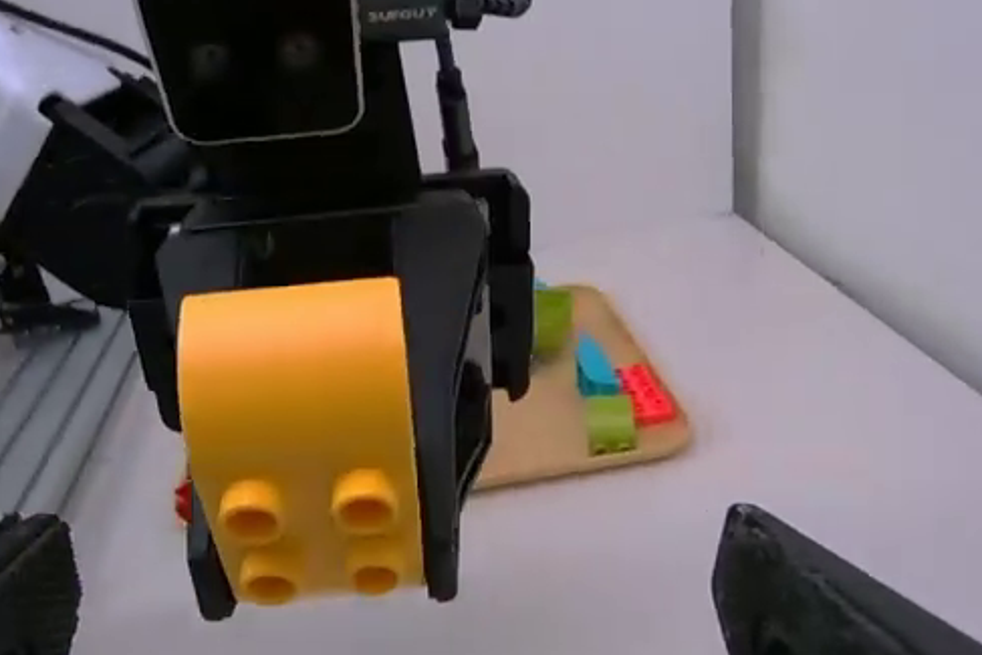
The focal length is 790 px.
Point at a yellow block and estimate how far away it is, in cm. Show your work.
Position in the image: (293, 373)
Opposite edges: (187, 453), (412, 433)
Span in pixels = √((412 − 187)² + (453 − 433)²) = 226 px
True span ≈ 3.1 cm
Depth = focal length × true span ÷ span in pixels = 790 × 3.1 ÷ 226 = 10.8 cm
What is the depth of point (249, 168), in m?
0.201
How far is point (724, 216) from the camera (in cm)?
90.4
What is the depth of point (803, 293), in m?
0.720
